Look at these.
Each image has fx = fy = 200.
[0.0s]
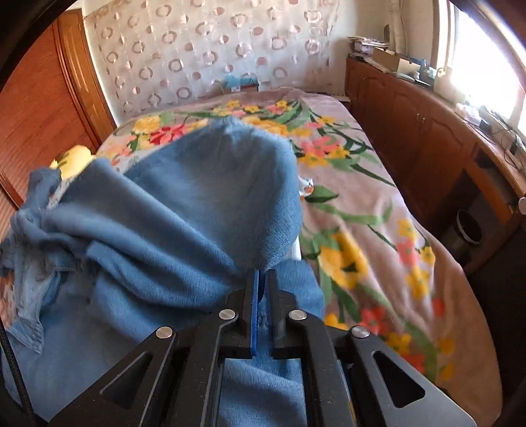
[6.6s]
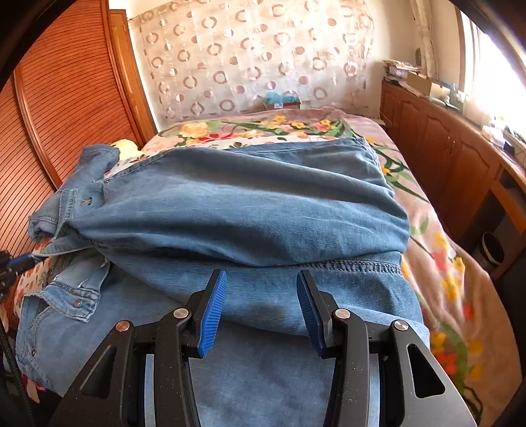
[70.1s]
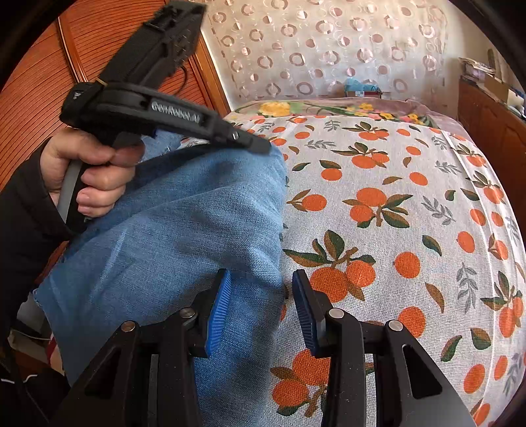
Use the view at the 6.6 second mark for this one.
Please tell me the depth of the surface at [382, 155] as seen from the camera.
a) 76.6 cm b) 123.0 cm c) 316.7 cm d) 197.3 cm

a

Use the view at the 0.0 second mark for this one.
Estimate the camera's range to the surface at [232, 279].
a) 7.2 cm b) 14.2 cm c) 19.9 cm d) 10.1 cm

b

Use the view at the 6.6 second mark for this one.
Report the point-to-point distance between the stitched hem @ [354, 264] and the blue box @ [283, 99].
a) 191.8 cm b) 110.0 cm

a

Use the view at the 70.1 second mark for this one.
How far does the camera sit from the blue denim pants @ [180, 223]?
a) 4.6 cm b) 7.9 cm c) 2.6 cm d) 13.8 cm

d

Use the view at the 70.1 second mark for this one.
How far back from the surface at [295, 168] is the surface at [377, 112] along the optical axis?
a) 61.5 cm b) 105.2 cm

a

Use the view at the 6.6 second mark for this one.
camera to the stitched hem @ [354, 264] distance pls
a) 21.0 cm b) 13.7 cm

b

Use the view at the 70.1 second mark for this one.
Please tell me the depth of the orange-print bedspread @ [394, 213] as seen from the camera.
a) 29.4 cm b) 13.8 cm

b

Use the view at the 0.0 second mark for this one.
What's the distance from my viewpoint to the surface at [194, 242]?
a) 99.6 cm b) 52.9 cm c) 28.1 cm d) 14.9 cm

d

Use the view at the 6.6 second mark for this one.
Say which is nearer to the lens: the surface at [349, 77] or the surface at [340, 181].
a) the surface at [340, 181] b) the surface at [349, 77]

a

